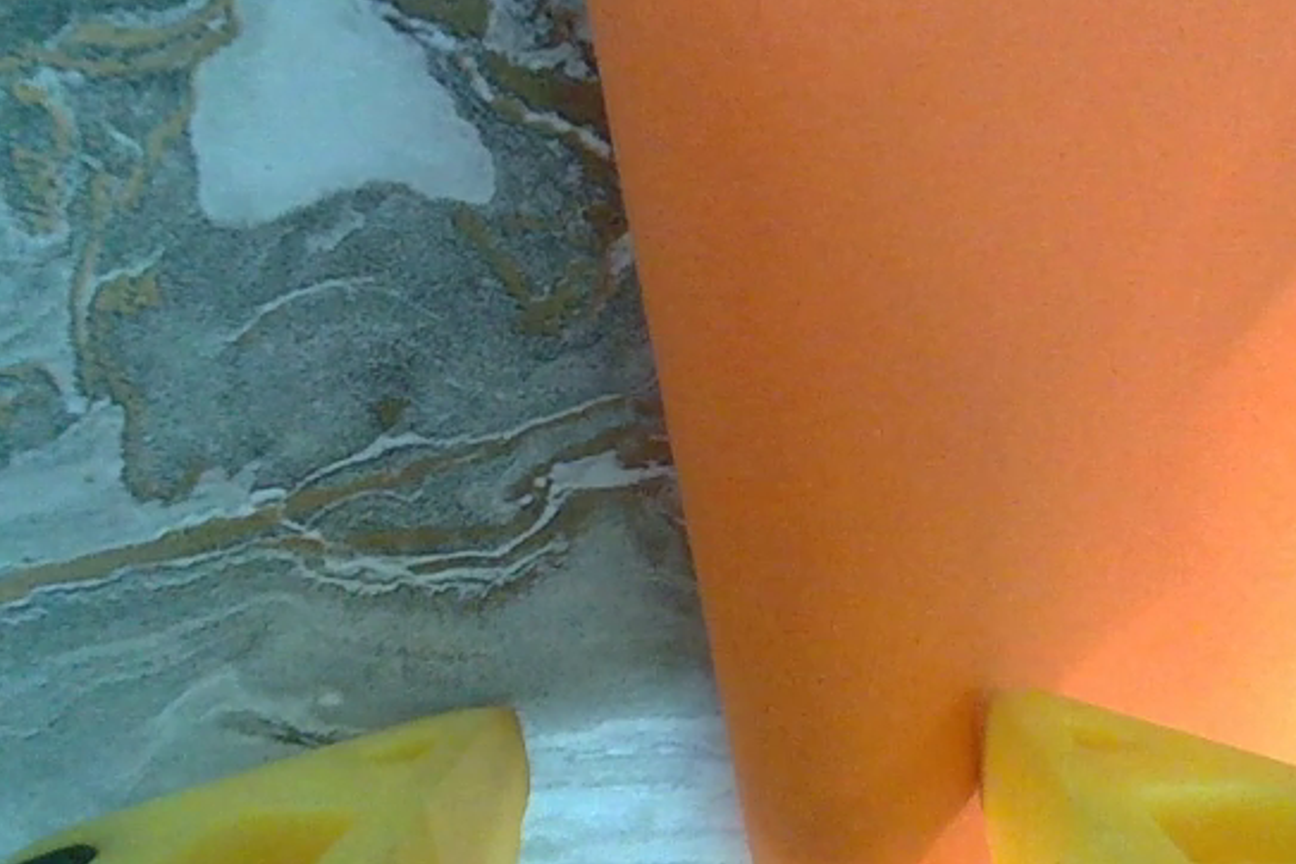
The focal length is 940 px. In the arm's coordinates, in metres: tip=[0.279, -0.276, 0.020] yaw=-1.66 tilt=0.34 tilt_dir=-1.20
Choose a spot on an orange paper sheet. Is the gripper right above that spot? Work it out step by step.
Orange paper sheet: pixel (1046, 139)
Going straight down, the gripper lands at: (731, 725)
Error right in the image ≈ 0.028 m
Error up in the image ≈ 0.058 m
Image right, in the arm's axes = (cos(yaw), sin(yaw)) = (cos(-1.66), sin(-1.66)) = (-0.089, -0.996)
Image up, in the arm's axes = (-sin(yaw), cos(yaw)) = (0.996, -0.089)
Move = error right * image right + error up * image up = 0.028 * (-0.089, -0.996) + 0.058 * (0.996, -0.089) = (0.055, -0.033) m
New position = tip + move = (0.279, -0.276) + (0.055, -0.033) = (0.334, -0.309) m
Length of the move = sqrt(0.055^2 + (-0.033)^2) = 0.064 m
Lined up (within 0.02 m)? 0.064 >= 0.02, so no
